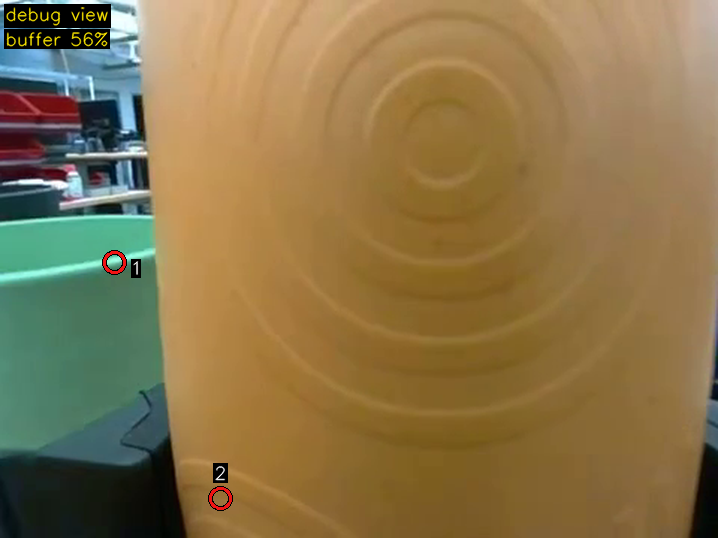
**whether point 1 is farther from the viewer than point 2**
yes

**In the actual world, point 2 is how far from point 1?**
roughly 2.6 inches

